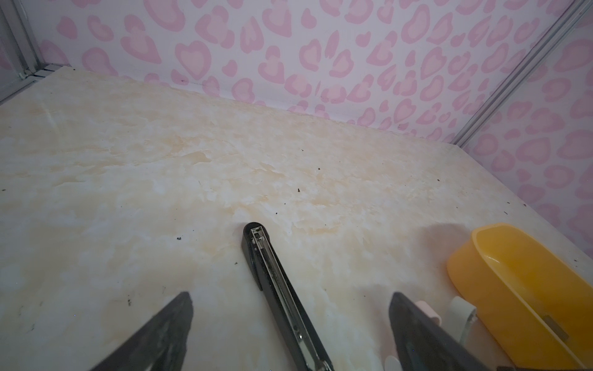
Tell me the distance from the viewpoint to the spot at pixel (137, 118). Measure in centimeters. 35.7 cm or so.
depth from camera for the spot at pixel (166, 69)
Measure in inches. 18.4 in, roughly.
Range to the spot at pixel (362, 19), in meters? Roughly 0.478 m from the viewpoint.
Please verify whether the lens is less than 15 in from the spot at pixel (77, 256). yep
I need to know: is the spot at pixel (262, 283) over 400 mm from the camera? nope
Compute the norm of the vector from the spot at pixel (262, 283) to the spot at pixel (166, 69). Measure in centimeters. The distance is about 49.2 cm.
